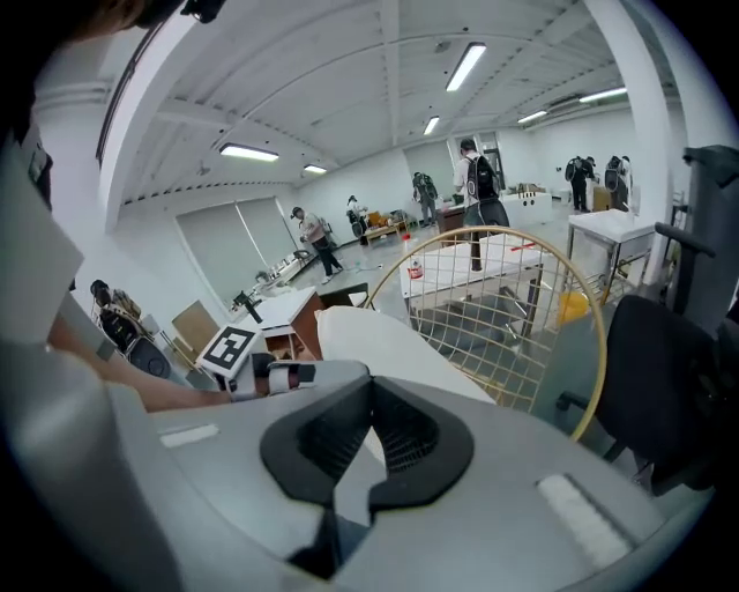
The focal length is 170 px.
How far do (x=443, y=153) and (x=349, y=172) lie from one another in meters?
2.82

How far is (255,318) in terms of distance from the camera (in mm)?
919

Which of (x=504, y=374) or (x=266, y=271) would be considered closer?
(x=504, y=374)

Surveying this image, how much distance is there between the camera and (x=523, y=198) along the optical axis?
7.932 feet

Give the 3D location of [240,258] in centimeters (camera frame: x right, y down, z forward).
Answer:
(-274.1, -74.9, 309.0)

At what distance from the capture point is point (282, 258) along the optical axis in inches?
172.93

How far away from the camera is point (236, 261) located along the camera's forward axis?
297.1cm

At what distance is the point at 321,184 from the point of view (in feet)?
15.23

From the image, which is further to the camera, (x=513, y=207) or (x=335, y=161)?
(x=335, y=161)

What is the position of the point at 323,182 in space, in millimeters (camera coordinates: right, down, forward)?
(-1461, -3369, 4613)

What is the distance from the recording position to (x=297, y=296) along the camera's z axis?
3.568 ft

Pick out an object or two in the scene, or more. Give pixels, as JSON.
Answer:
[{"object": "cushion", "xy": [393, 347]}]

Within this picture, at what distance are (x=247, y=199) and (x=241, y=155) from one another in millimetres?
2140

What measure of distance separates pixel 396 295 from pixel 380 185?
4.00 meters

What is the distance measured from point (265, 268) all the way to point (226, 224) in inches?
51.28

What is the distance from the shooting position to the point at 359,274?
300.5 centimetres

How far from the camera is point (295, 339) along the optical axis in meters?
1.14

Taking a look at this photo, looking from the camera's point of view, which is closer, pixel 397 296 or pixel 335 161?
pixel 397 296
